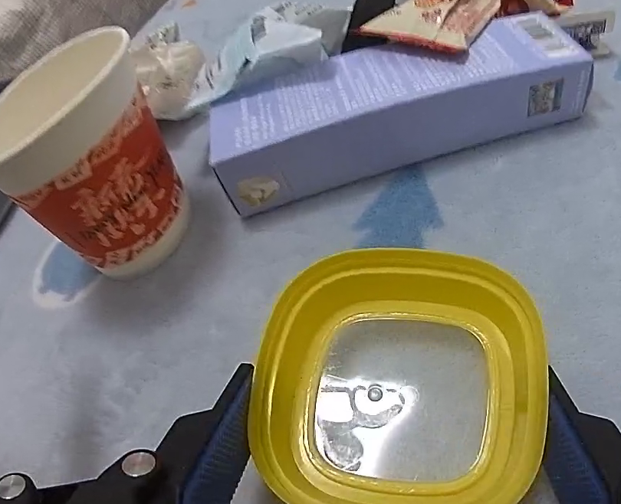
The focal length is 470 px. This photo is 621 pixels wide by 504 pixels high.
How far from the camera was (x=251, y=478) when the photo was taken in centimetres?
12.6

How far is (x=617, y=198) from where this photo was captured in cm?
14.3

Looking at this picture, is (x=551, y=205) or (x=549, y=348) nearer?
(x=549, y=348)

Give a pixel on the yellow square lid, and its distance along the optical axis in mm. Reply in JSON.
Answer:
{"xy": [401, 399], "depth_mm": 124}

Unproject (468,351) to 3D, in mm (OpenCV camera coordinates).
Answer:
(44, 28, 125)

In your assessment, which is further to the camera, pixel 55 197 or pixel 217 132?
pixel 217 132

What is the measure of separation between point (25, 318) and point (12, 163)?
0.332 feet

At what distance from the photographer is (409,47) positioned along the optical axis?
17.0 centimetres

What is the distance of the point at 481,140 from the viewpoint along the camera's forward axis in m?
0.17

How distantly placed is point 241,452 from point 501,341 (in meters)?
0.07

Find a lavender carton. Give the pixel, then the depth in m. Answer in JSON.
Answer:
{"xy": [395, 123], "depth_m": 0.160}

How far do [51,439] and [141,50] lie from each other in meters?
0.19

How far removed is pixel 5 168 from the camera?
0.397 feet

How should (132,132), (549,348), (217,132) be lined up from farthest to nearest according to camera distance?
(217,132), (132,132), (549,348)

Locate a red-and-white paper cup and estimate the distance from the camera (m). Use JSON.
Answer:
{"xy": [89, 169], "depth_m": 0.138}

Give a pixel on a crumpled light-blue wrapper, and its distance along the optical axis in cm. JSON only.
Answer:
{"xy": [265, 47], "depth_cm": 17.1}

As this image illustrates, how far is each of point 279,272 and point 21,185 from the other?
0.10 metres

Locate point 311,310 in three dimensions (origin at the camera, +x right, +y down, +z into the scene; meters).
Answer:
(0.000, 0.016, 0.132)

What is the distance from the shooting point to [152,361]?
0.523 feet

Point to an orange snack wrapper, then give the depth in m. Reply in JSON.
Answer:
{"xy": [449, 8], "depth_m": 0.166}

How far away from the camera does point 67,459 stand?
0.479ft

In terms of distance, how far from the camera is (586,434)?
75 mm
